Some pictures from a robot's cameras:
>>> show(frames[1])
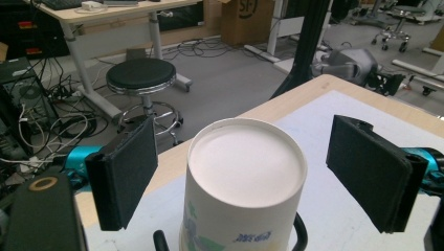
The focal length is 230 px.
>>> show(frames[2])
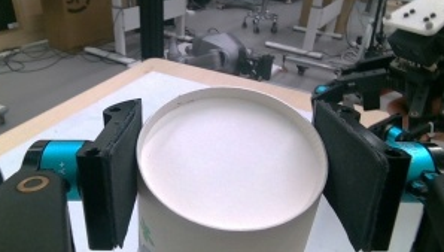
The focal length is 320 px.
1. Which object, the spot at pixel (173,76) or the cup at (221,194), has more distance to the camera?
spot at pixel (173,76)
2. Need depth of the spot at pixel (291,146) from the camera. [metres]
0.086
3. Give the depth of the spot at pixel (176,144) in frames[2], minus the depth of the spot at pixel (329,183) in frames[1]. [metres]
-0.248
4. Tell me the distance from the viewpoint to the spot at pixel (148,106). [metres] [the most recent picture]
0.545
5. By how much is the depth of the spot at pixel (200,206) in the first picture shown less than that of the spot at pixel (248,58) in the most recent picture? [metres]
2.062
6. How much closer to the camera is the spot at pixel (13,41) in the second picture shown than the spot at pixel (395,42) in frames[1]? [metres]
0.489
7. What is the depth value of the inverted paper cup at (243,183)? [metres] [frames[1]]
0.092
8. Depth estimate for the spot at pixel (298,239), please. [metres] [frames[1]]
0.153
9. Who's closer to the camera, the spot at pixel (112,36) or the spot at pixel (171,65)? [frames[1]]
spot at pixel (171,65)
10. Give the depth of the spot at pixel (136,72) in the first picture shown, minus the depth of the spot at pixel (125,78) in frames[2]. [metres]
0.384
